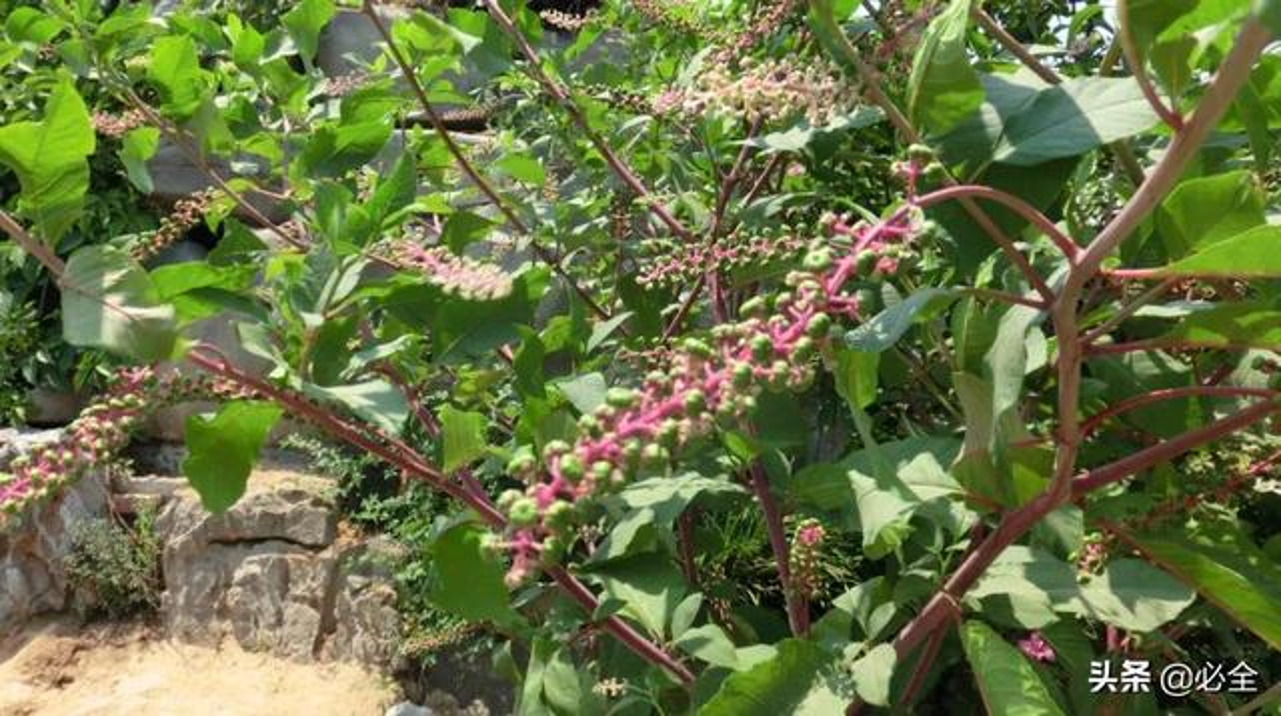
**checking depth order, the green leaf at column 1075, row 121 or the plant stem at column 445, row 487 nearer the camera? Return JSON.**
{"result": "green leaf"}

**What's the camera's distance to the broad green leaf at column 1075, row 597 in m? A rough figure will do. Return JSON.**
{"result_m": 0.84}

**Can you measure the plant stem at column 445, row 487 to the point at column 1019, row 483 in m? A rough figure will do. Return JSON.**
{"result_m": 0.31}

